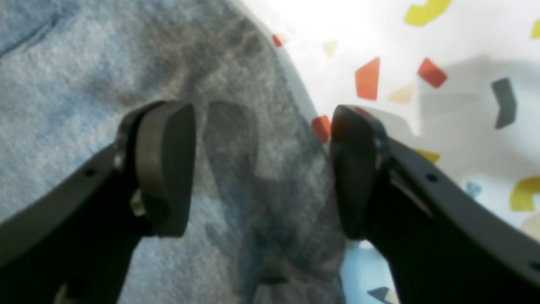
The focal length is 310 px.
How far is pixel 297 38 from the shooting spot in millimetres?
108

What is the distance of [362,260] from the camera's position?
5.01 inches

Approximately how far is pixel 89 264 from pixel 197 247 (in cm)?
8.6

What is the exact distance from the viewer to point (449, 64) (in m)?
0.10

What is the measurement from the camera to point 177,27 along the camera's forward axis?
0.390 ft

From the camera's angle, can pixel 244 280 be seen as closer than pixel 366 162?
No

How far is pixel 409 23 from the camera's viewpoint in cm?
9.7

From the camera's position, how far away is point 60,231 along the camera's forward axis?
60 millimetres

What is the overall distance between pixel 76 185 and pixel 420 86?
0.340 feet

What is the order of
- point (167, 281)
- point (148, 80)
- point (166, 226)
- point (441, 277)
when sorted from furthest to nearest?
point (167, 281) → point (148, 80) → point (166, 226) → point (441, 277)

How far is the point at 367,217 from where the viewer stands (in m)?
0.09

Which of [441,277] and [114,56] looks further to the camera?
[114,56]

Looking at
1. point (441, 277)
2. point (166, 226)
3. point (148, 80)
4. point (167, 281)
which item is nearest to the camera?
point (441, 277)

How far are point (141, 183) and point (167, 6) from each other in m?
0.08

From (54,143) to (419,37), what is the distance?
160 millimetres

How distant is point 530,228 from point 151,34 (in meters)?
0.15

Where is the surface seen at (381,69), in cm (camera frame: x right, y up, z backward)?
(3.7, 2.7, -10.4)

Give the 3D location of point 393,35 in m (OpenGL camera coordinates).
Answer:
(0.039, 0.037, -0.100)

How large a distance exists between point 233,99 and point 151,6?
0.05 m

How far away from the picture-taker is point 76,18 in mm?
134

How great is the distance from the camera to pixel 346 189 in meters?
0.10

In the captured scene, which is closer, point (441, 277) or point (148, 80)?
point (441, 277)

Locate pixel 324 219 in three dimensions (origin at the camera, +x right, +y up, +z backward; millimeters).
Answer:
(22, -27, -123)
